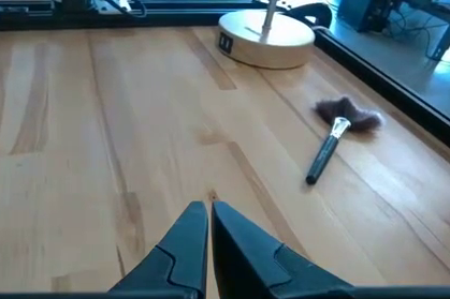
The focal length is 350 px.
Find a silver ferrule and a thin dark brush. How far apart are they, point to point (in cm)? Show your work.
Silver ferrule: pixel (342, 124), depth ≈ 36.7 cm
Thin dark brush: pixel (366, 120), depth ≈ 37.3 cm
Difference in the image plane ≈ 3.0 cm
Depth difference = 37.3 - 36.7 = 0.6 cm
Distance = √(difference in the image plane² + depth difference²) = √(3.0² + 0.6²) = 3.1 cm
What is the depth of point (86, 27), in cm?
52.3
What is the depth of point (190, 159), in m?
0.319
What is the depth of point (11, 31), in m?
0.496
